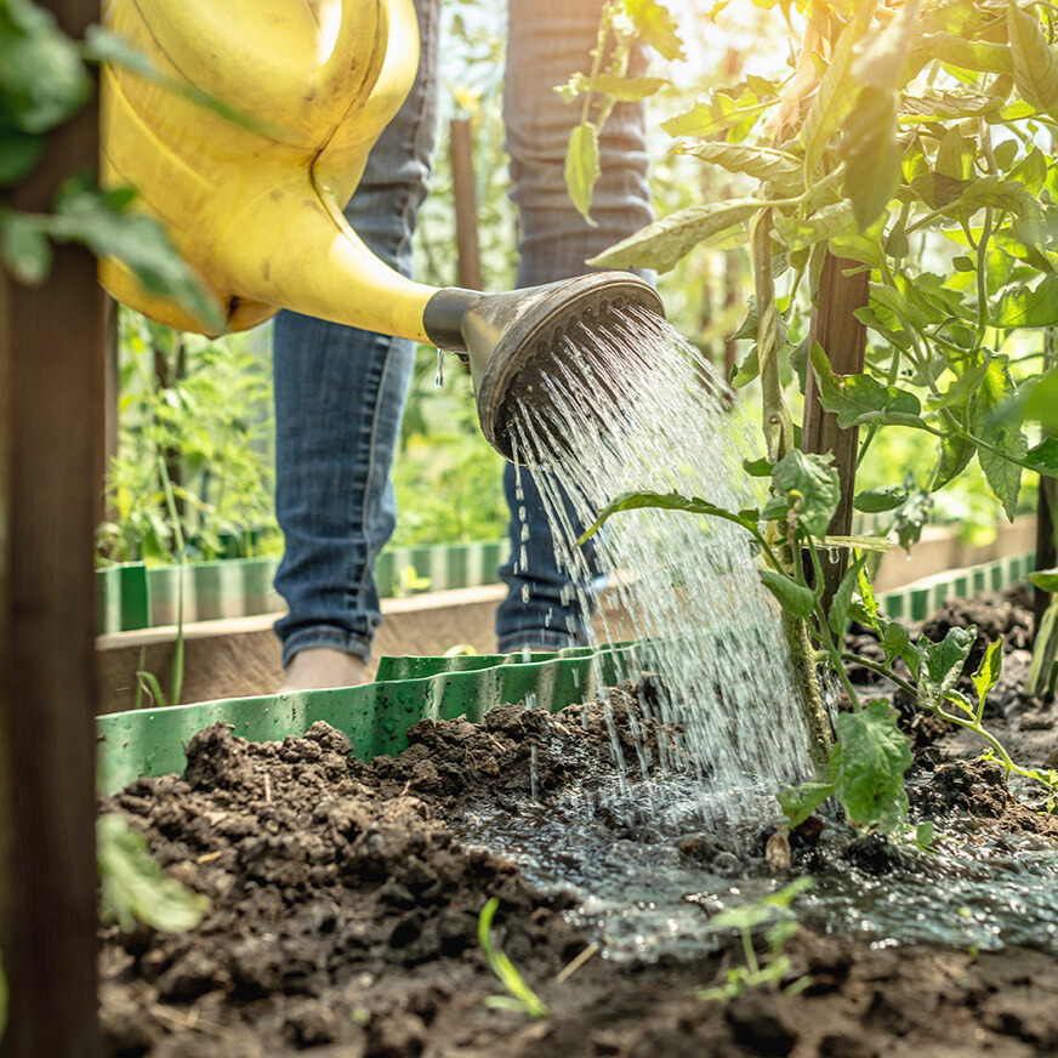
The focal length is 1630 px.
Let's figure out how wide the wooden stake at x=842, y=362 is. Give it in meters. about 0.033 meters
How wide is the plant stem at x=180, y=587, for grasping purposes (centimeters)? about 0.4 centimeters
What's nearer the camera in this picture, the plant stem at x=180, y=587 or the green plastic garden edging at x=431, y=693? the green plastic garden edging
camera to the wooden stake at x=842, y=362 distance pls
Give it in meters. about 1.045 meters
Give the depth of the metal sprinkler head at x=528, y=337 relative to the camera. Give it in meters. about 1.015 meters
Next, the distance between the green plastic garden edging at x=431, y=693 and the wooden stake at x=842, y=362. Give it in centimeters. about 35.6 centimeters
